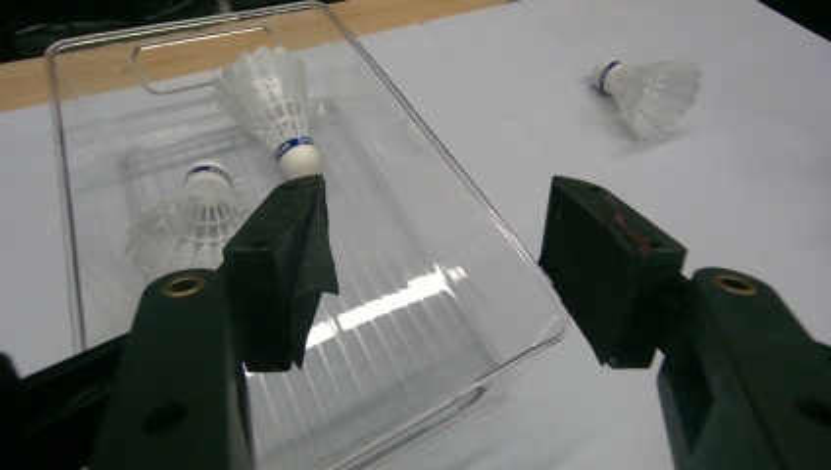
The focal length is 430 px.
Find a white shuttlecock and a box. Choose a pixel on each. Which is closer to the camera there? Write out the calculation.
White shuttlecock: at (653, 89), depth ~ 32.2 cm
Box: at (445, 312), depth ~ 23.9 cm
Compare the depths: 23.9 < 32.2
Closer to the camera: box
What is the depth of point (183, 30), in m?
0.246
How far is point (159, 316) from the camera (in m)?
0.067
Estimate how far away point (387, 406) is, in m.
0.207
